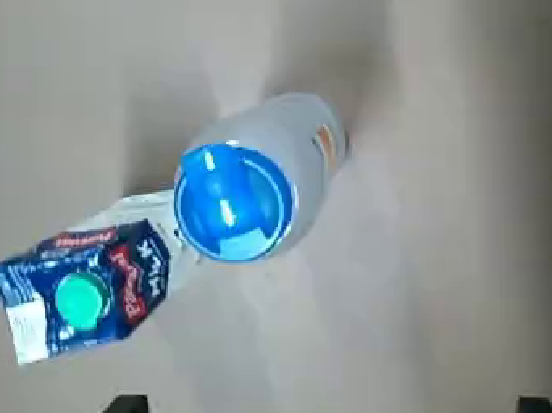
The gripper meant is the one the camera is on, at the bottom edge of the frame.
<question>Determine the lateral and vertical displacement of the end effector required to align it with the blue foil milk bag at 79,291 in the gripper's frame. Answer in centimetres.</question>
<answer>left by 18.7 cm and down by 3.9 cm</answer>
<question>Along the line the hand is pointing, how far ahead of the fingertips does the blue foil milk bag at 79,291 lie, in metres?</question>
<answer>roughly 0.248 m</answer>
